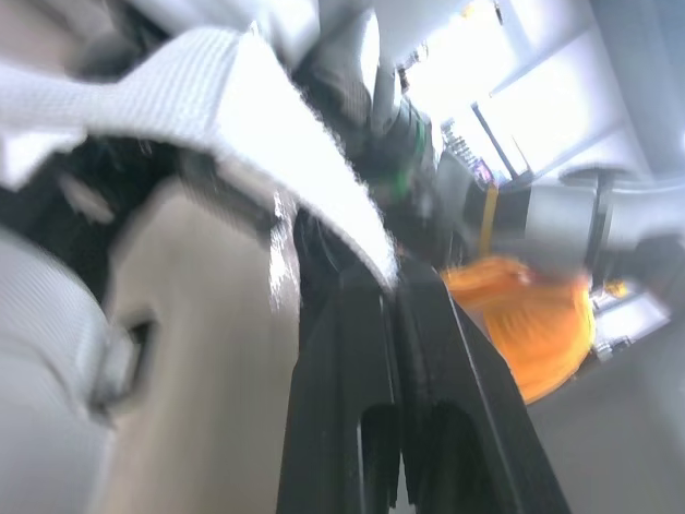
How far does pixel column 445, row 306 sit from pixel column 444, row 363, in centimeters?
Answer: Roughly 1.2 cm in a straight line.
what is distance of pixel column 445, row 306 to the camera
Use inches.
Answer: Roughly 2.8 in from the viewpoint.
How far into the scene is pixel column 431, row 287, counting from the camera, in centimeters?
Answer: Roughly 7.3 cm.
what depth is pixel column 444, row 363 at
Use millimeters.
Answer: Around 61 mm.
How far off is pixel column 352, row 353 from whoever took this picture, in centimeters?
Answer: The camera is 6.2 cm from pixel column 352, row 353.
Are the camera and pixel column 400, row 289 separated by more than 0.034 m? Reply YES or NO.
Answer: YES
